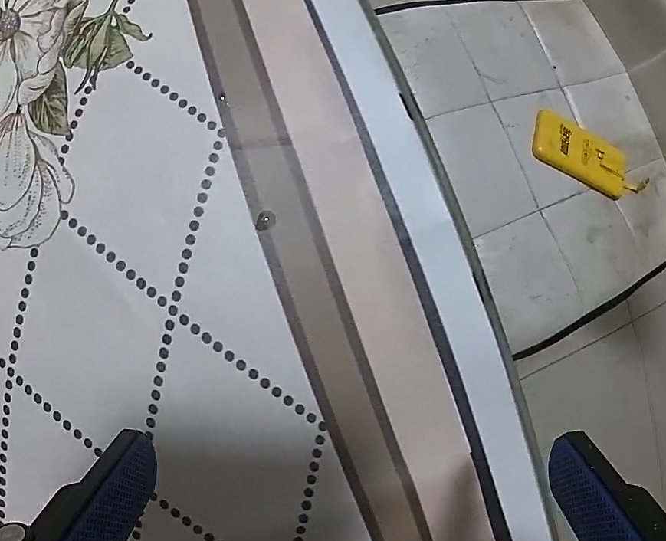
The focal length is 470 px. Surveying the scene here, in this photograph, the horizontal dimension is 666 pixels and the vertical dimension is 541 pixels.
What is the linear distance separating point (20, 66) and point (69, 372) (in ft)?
0.411

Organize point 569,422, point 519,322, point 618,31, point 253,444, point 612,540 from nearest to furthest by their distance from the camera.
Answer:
point 612,540 < point 253,444 < point 519,322 < point 618,31 < point 569,422

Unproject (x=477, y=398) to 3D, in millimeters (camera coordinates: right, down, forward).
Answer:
(52, 46, 161)

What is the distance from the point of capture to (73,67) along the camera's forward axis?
6.03 inches

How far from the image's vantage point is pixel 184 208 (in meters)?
0.155

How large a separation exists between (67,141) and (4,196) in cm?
3.2

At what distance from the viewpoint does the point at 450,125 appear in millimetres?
503

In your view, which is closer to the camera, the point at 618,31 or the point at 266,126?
the point at 266,126

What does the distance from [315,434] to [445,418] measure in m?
0.047

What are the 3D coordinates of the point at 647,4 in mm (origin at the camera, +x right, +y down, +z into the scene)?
(413, -366, 453)

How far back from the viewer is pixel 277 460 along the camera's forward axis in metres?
0.150

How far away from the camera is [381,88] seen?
0.168 metres

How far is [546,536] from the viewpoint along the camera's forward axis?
160 millimetres

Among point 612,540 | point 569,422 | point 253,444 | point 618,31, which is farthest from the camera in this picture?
point 569,422

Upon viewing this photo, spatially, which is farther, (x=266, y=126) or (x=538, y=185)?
(x=538, y=185)

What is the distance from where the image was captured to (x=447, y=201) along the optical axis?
0.550 ft

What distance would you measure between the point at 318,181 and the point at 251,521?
12.1 centimetres

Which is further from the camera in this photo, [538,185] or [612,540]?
[538,185]

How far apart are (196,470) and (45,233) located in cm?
9.9

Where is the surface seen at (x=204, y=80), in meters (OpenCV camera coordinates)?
(-0.048, -0.070, 0.160)

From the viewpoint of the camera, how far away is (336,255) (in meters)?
0.160

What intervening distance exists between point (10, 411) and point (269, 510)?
0.102 meters

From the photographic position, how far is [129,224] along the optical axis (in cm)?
15.1
